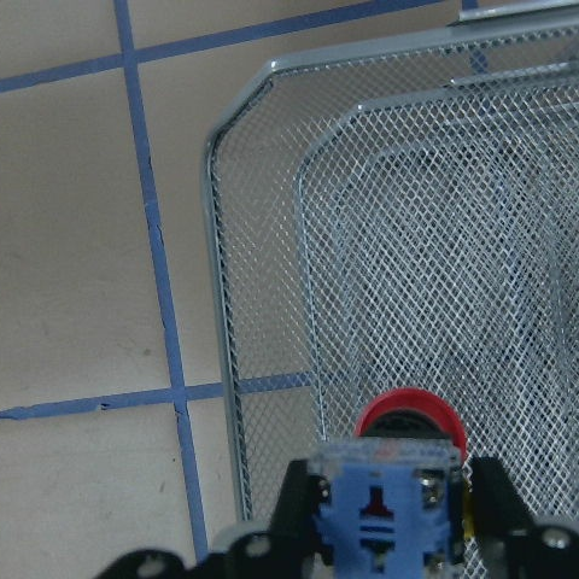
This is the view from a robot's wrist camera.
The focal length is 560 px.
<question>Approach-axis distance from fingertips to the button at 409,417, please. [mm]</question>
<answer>31 millimeters</answer>
